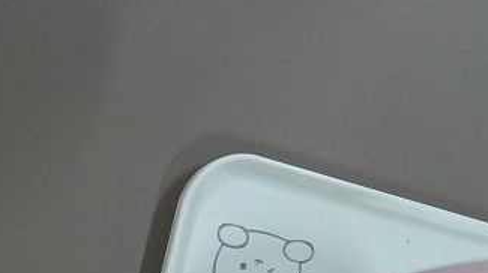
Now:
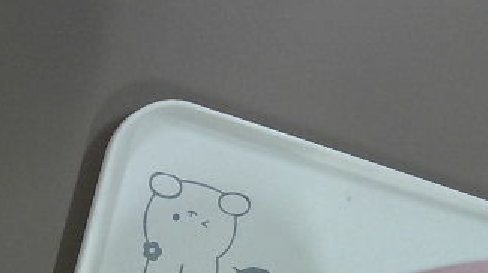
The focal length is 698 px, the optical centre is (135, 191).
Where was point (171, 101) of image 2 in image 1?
[238, 155]
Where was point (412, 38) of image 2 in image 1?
[463, 82]
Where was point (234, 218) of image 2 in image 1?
[299, 264]
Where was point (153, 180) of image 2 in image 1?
[221, 231]
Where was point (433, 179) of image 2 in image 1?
[486, 218]
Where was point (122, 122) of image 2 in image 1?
[191, 177]
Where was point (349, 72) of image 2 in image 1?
[404, 118]
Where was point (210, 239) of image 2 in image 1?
out of view
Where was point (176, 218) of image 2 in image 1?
[243, 267]
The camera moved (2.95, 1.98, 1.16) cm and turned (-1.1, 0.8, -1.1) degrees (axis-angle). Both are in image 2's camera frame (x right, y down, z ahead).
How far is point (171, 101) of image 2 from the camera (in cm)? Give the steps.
Same point in image 1: (238, 155)
Lens distortion: small
Corrected for the turn = (238, 155) rotated by (1.1, -0.8, 1.1) degrees = (229, 144)
Parallax in x = 229 − 171 = 58 px
Pixels from centre = 229 − 135 = 94 px
Depth = (focal length × move right − pixels from centre × move ahead) / parallax = (698 × 2.95 − 94 × 1.16) / 58 = (2059.1 − 109.04) / 58 = 1950.06 / 58 = 33.6 cm
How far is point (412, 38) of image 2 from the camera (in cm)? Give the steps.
Same point in image 1: (463, 82)
Lens distortion: small
Corrected for the turn = (463, 82) rotated by (1.1, -0.8, 1.1) degrees = (454, 75)
Parallax in x = 454 − 412 = 42 px
Pixels from centre = 454 − 135 = 319 px
Depth = (focal length × move right − pixels from centre × move ahead) / parallax = (698 × 2.95 − 319 × 1.16) / 42 = (2059.1 − 370.04) / 42 = 1689.06 / 42 = 40.2 cm
